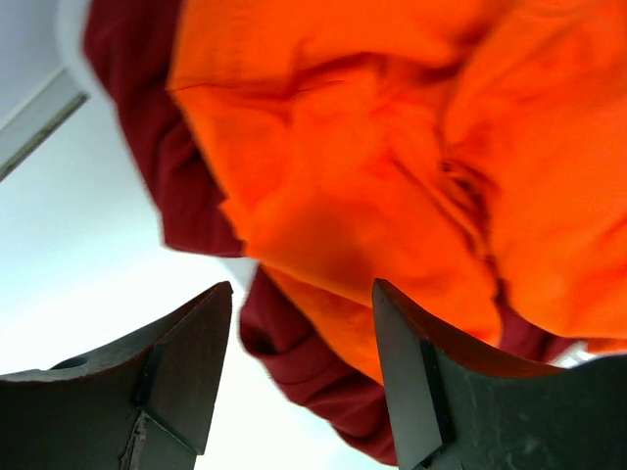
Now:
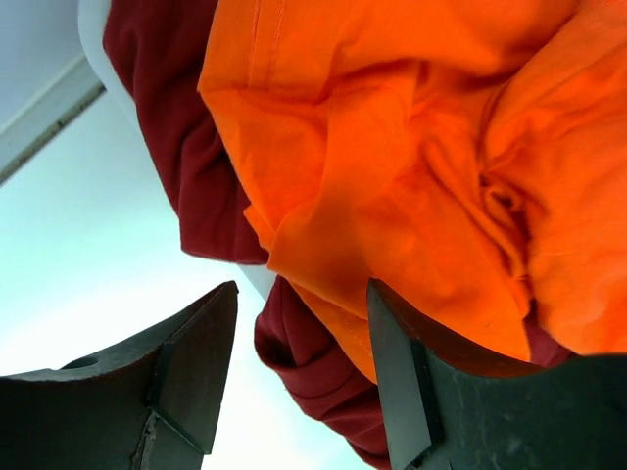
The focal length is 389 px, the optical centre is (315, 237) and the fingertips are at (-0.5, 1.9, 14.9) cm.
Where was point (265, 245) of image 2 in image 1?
[242, 234]
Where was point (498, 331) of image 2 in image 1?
[469, 311]
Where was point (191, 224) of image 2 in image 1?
[172, 219]
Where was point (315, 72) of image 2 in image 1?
[280, 69]
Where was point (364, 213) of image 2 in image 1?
[335, 200]
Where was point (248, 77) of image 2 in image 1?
[217, 75]
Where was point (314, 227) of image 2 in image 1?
[288, 214]
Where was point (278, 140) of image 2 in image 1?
[250, 134]
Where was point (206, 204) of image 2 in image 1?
[185, 199]
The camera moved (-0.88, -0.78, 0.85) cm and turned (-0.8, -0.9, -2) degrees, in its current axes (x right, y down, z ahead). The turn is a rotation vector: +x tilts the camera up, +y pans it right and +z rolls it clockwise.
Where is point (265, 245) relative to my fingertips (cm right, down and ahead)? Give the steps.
Match in image 1: (242, 234)
Lens distortion: small
Corrected for the turn = (242, 234) rotated by (0.8, 0.9, 2) degrees = (249, 226)
Shift in y = 226 - 245 = -19 px
Pixels from centre = 226 - 237 = -11 px
Depth = (focal length · move down - pixels from centre · move ahead) / shift = (389 · (-0.78) - (-11) · 0.85) / (-19) = (-303.42 - (-9.35)) / (-19) = -294.07 / (-19) = 15.5 cm
Right of the camera = (x - centre x) · depth / focal length = (265 - 315) · 15.5 / 389 = -2.0 cm
Down from the camera = (y - centre y) · depth / focal length = (245 - 237) · 15.5 / 389 = 0.3 cm
From the fingertips = (right, down, depth) - fingertips = (-2.0, 0.3, 15.5) - (-0.5, 1.9, 14.9) = (-1.5, -1.6, 0.6) cm
Between the fingers? no
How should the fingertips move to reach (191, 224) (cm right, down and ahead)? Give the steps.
Match in image 1: (172, 219)
Lens distortion: small
Corrected for the turn = (172, 219) rotated by (0.8, 0.9, 2) degrees = (180, 209)
Shift in y = 209 - 224 = -15 px
Pixels from centre = 209 - 237 = -28 px
Depth = (focal length · move down - pixels from centre · move ahead) / shift = (389 · (-0.78) - (-28) · 0.85) / (-15) = (-303.42 - (-23.8)) / (-15) = -279.62 / (-15) = 18.6 cm
Right of the camera = (x - centre x) · depth / focal length = (191 - 315) · 18.6 / 389 = -5.9 cm
Down from the camera = (y - centre y) · depth / focal length = (224 - 237) · 18.6 / 389 = -0.6 cm
From the fingertips = (right, down, depth) - fingertips = (-5.9, -0.6, 18.6) - (-0.5, 1.9, 14.9) = (-5.4, -2.5, 3.7) cm
Between the fingers? no
